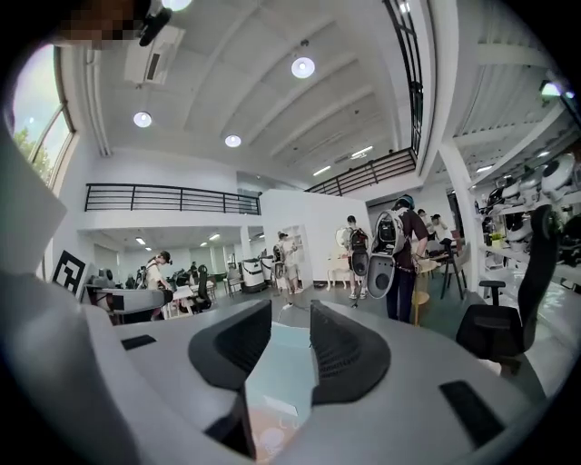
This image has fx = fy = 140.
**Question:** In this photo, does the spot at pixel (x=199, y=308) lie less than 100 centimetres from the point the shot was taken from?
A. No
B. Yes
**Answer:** A

